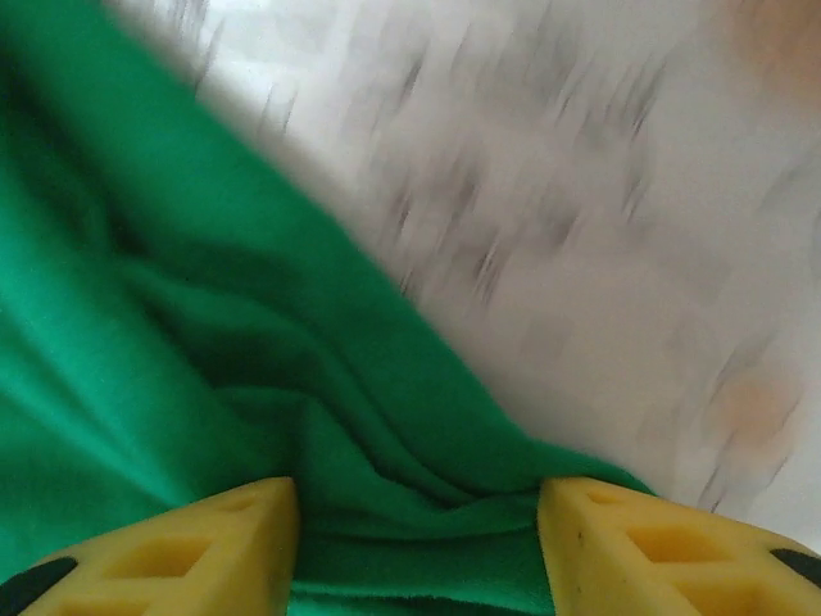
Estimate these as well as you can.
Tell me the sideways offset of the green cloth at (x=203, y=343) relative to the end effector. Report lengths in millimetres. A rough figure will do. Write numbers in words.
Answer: left thirty-nine millimetres
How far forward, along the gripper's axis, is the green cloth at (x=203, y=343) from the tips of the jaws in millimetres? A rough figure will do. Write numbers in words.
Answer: ten millimetres
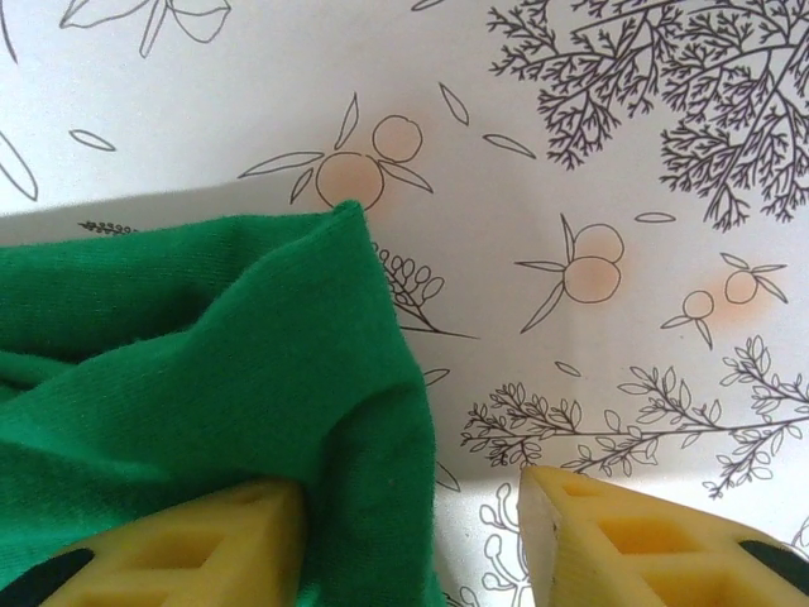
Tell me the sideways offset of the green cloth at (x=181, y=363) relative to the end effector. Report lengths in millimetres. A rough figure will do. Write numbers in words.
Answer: left thirty-five millimetres
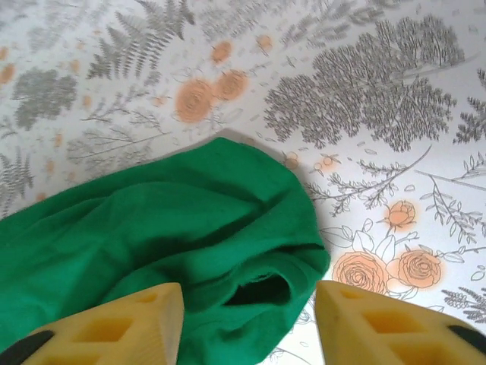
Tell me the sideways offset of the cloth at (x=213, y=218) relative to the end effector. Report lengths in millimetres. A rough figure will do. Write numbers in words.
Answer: left twenty-five millimetres
